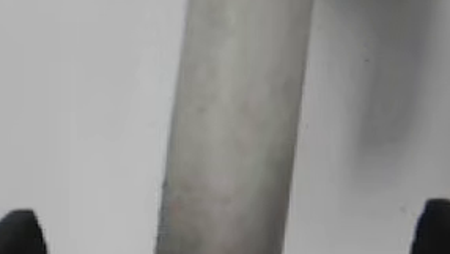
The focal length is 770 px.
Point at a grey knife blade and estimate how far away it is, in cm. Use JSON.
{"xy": [235, 155], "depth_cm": 10.6}
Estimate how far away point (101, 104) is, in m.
0.265
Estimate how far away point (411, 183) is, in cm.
26.3
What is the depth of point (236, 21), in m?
0.102
